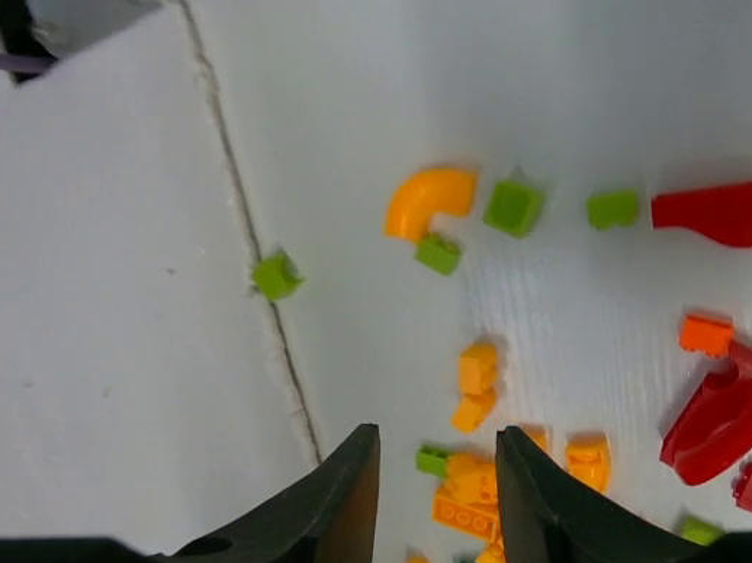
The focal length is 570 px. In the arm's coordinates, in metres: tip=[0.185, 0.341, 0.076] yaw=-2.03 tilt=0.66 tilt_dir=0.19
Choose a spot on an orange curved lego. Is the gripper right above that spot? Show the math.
Orange curved lego: at (444, 189)
Going straight down, the gripper lands at: (538, 338)
Error right in the picture ≈ -0.037 m
Error up in the picture ≈ 0.057 m
Picture right, in the arm's axes = (cos(yaw), sin(yaw)) = (cos(-2.03), sin(-2.03)) = (-0.443, -0.896)
Picture up, in the arm's axes = (-sin(yaw), cos(yaw)) = (0.896, -0.443)
Move = error right × picture right + error up × picture up = -0.037 × (-0.443, -0.896) + 0.057 × (0.896, -0.443) = (0.067, 0.008) m
Target = tip + move = (0.185, 0.341) + (0.067, 0.008) = (0.252, 0.349) m
Distance to move = √(0.067² + 0.008²) = 0.067 m
Lined up (within 0.02 m)? 0.067 ≥ 0.02, so no
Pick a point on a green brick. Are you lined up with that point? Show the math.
Green brick: at (516, 203)
Going straight down, the gripper lands at: (538, 338)
Error right in the picture ≈ -0.008 m
Error up in the picture ≈ 0.052 m
Picture right, in the arm's axes = (cos(yaw), sin(yaw)) = (cos(-2.03), sin(-2.03)) = (-0.443, -0.896)
Picture up, in the arm's axes = (-sin(yaw), cos(yaw)) = (0.896, -0.443)
Move = error right × picture right + error up × picture up = -0.008 × (-0.443, -0.896) + 0.052 × (0.896, -0.443) = (0.050, -0.016) m
Target = tip + move = (0.185, 0.341) + (0.050, -0.016) = (0.235, 0.325) m
Distance to move = √(0.050² + (-0.016)²) = 0.052 m
Lined up (within 0.02 m)? 0.052 ≥ 0.02, so no
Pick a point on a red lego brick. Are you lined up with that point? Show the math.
Red lego brick: at (725, 214)
Going straight down, the gripper lands at: (538, 338)
Error right in the picture ≈ 0.061 m
Error up in the picture ≈ 0.053 m
Picture right, in the arm's axes = (cos(yaw), sin(yaw)) = (cos(-2.03), sin(-2.03)) = (-0.443, -0.896)
Picture up, in the arm's axes = (-sin(yaw), cos(yaw)) = (0.896, -0.443)
Move = error right × picture right + error up × picture up = 0.061 × (-0.443, -0.896) + 0.053 × (0.896, -0.443) = (0.020, -0.078) m
Target = tip + move = (0.185, 0.341) + (0.020, -0.078) = (0.205, 0.263) m
Distance to move = √(0.020² + (-0.078)²) = 0.081 m
Lined up (within 0.02 m)? 0.081 ≥ 0.02, so no
